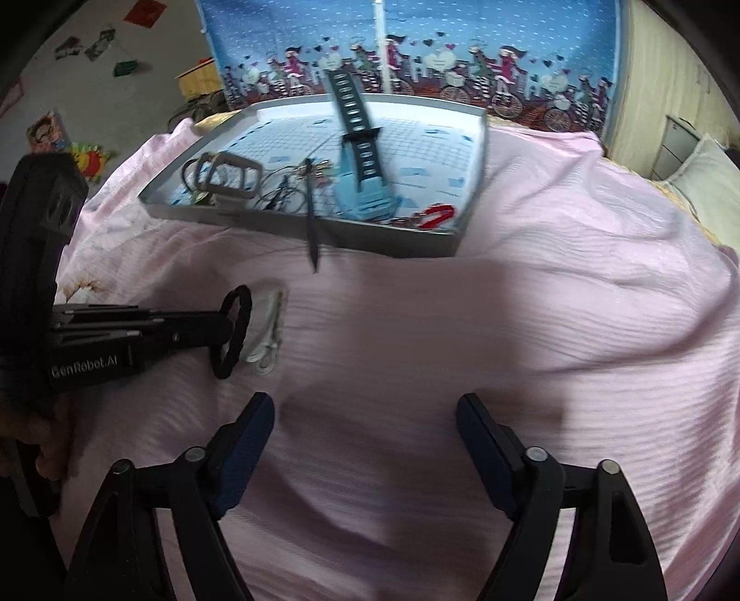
point <364, 177> depth (from camera) (cm) = 15.8
camera depth of point <214, 330> (cm) = 14.0
estimated 3D distance, point <274, 291> to point <251, 134> (cm) = 30.4
depth to point <251, 134> (cm) = 31.1
deeper of point <274, 291> and point <257, 186> = point <257, 186>
point <308, 85> depth value (cm) = 76.2
point <353, 154> depth value (cm) = 14.7
